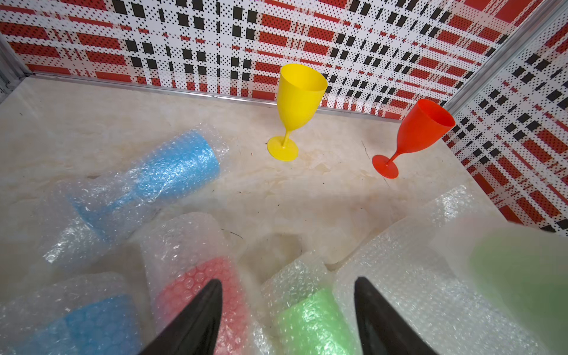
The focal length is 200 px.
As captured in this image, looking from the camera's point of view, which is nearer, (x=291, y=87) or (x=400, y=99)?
(x=291, y=87)

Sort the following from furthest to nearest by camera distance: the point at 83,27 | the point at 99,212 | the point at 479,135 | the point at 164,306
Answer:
the point at 479,135 → the point at 83,27 → the point at 99,212 → the point at 164,306

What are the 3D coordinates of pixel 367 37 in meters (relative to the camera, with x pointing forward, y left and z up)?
(0.522, -0.212, 0.339)

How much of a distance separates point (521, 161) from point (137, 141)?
3.208 ft

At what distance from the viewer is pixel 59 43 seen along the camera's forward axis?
403mm

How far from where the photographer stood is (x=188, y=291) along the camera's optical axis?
19.9 centimetres

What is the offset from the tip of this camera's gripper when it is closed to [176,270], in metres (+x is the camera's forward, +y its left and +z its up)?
(0.111, 0.115, -0.042)

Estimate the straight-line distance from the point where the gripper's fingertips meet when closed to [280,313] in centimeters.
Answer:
16.8

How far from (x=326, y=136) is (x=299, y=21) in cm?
26.1

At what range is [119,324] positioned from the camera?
0.609 ft

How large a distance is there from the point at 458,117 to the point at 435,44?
29.9 cm

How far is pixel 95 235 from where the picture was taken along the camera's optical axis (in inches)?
8.95

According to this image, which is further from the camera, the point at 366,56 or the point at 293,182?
the point at 366,56

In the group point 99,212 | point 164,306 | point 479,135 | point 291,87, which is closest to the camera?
point 164,306

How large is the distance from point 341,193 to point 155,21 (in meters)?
0.52

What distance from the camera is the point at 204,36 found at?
0.45 meters

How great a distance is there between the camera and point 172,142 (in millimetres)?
298

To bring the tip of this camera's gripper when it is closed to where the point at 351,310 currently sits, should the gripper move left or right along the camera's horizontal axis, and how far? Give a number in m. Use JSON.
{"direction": "right", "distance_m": 0.075}

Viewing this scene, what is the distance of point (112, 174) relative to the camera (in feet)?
0.86

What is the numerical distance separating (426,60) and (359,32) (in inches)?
9.87

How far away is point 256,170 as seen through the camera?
414 mm

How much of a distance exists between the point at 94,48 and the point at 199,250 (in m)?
0.50

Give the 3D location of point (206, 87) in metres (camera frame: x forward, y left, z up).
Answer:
(0.546, 0.222, 0.226)

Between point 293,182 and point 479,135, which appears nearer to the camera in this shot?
point 293,182

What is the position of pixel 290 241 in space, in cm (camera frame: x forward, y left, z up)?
(34.6, -0.6, -10.7)

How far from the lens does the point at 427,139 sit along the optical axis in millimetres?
409

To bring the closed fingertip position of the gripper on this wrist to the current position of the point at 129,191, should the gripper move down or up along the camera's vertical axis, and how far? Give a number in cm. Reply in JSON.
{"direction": "up", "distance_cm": 3.1}
